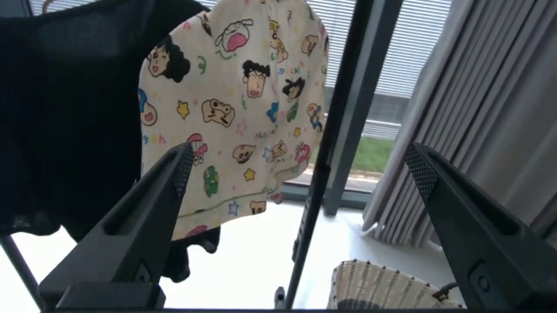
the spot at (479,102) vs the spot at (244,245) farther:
The spot at (244,245).
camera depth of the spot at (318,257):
1.36m.
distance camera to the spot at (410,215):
1.40m.
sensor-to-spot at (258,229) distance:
1.49m.
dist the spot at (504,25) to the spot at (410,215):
0.88m.
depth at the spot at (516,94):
1.18m.
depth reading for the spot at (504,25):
1.05m.
